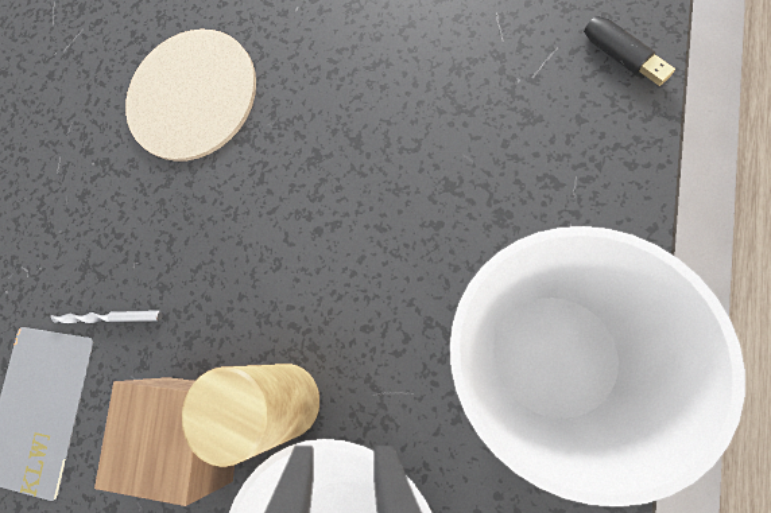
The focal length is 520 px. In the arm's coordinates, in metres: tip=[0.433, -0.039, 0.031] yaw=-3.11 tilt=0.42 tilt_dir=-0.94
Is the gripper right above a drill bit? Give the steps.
Drill bit: pixel (111, 317)
Going straight down, the gripper lands at: (407, 412)
Error right in the image ≈ -0.165 m
Error up in the image ≈ 0.045 m
Image right, in the arm's axes = (cos(yaw), sin(yaw)) = (cos(-3.11), sin(-3.11)) = (-1.000, -0.032)
Image up, in the arm's axes = (-sin(yaw), cos(yaw)) = (0.032, -1.000)
Move = error right * image right + error up * image up = -0.165 * (-1.000, -0.032) + 0.045 * (0.032, -1.000) = (0.166, -0.040) m
Goal = tip + move = (0.433, -0.039) + (0.166, -0.040) = (0.599, -0.079) m
Length of the move = sqrt(0.166^2 + (-0.040)^2) = 0.171 m
Lined up (within 0.02 m)? 0.171 >= 0.02, so no
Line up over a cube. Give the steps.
Cube: pixel (154, 446)
Going straight down, the gripper lands at: (407, 412)
Error right in the image ≈ -0.104 m
Error up in the image ≈ -0.014 m
Image right, in the arm's axes = (cos(yaw), sin(yaw)) = (cos(-3.11), sin(-3.11)) = (-1.000, -0.032)
Image up, in the arm's axes = (-sin(yaw), cos(yaw)) = (0.032, -1.000)
Move = error right * image right + error up * image up = -0.104 * (-1.000, -0.032) + (-0.014) * (0.032, -1.000) = (0.104, 0.017) m
Goal = tip + move = (0.433, -0.039) + (0.104, 0.017) = (0.537, -0.022) m
Length of the move = sqrt(0.104^2 + 0.017^2) = 0.105 m
Lined up before the move (within 0.02 m)? 0.105 >= 0.02, so no
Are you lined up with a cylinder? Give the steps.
Cylinder: pixel (247, 411)
Going straight down, the gripper lands at: (407, 412)
Error right in the image ≈ -0.050 m
Error up in the image ≈ 0.006 m
Image right, in the arm's axes = (cos(yaw), sin(yaw)) = (cos(-3.11), sin(-3.11)) = (-1.000, -0.032)
Image up, in the arm's axes = (-sin(yaw), cos(yaw)) = (0.032, -1.000)
Move = error right * image right + error up * image up = -0.050 * (-1.000, -0.032) + 0.006 * (0.032, -1.000) = (0.050, -0.004) m
Goal = tip + move = (0.433, -0.039) + (0.050, -0.004) = (0.483, -0.043) m
Length of the move = sqrt(0.050^2 + (-0.004)^2) = 0.050 m
Lined up (within 0.02 m)? 0.050 >= 0.02, so no
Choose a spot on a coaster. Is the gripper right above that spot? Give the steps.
Coaster: pixel (190, 94)
Going straight down, the gripper lands at: (407, 412)
Error right in the image ≈ -0.127 m
Error up in the image ≈ 0.179 m
Image right, in the arm's axes = (cos(yaw), sin(yaw)) = (cos(-3.11), sin(-3.11)) = (-1.000, -0.032)
Image up, in the arm's axes = (-sin(yaw), cos(yaw)) = (0.032, -1.000)
Move = error right * image right + error up * image up = -0.127 * (-1.000, -0.032) + 0.179 * (0.032, -1.000) = (0.133, -0.175) m
Goal = tip + move = (0.433, -0.039) + (0.133, -0.175) = (0.566, -0.214) m
Length of the move = sqrt(0.133^2 + (-0.175)^2) = 0.220 m
Lined up (within 0.02 m)? 0.220 >= 0.02, so no
